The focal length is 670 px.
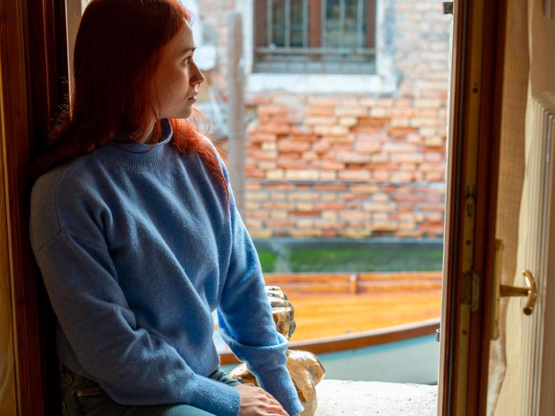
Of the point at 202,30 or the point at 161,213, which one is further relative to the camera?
the point at 202,30

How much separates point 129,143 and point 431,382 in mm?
2902

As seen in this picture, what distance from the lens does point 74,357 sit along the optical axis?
1.03 meters

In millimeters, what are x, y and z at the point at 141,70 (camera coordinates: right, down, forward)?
(-206, -208, 1010)

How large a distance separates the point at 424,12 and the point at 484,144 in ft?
12.7

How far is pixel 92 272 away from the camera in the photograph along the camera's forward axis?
950 millimetres

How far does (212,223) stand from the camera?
45.2 inches

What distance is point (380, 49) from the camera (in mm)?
4565

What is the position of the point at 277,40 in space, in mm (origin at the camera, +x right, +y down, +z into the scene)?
(-4, -1168, 4653)

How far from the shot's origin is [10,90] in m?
0.99

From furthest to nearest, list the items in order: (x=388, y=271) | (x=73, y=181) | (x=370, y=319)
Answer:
1. (x=388, y=271)
2. (x=370, y=319)
3. (x=73, y=181)

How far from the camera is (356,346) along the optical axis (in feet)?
10.6

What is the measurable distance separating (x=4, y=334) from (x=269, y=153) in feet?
11.7

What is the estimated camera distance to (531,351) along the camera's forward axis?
83 centimetres

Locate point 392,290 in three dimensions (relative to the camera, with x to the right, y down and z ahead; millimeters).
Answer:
(784, 567, 4586)

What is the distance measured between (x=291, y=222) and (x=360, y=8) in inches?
60.9

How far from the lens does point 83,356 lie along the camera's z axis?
0.97m

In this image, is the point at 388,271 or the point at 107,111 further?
the point at 388,271

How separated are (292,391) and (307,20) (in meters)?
3.78

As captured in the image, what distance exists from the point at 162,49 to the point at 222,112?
3.63m

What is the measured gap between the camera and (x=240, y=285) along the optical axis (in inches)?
47.1

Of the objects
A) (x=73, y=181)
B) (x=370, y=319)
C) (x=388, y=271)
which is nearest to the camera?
(x=73, y=181)
